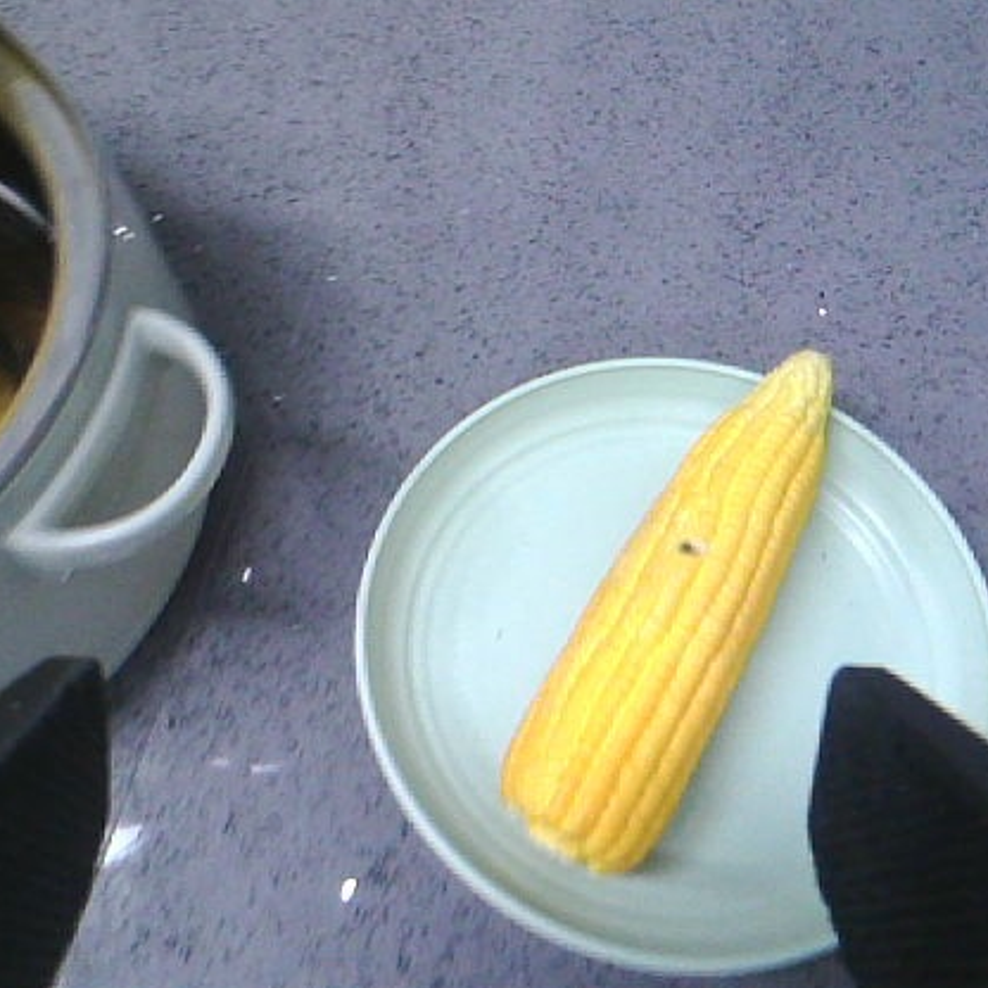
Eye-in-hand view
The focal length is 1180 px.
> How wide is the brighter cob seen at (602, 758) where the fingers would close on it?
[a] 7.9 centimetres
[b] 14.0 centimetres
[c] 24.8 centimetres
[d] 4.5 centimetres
d
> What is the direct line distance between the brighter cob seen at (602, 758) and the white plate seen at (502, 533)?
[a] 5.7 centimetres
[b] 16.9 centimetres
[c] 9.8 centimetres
c
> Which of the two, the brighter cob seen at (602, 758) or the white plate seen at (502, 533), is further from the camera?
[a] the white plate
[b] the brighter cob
a
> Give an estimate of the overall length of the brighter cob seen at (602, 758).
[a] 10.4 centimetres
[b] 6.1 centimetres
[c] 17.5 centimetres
c
